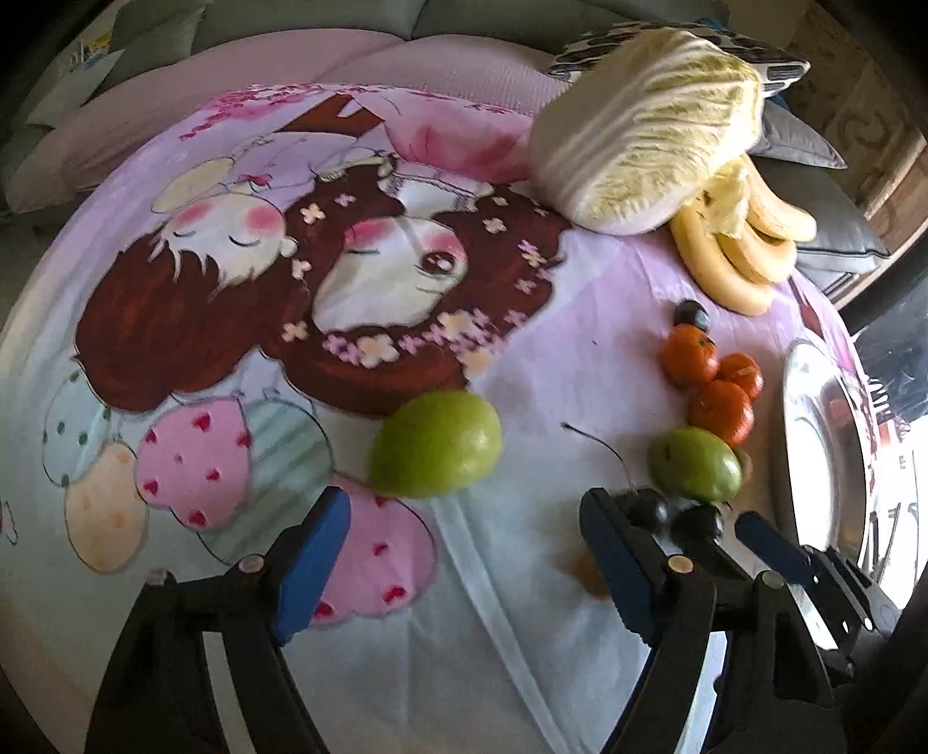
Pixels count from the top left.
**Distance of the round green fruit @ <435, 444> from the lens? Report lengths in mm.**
Around 119 millimetres.

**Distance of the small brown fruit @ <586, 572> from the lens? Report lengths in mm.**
Around 137 millimetres.

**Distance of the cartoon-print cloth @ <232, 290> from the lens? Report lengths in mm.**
Around 152 millimetres.

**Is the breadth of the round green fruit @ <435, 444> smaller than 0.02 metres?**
Nope.

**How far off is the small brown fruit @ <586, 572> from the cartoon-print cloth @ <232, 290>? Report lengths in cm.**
Around 22.0 centimetres.

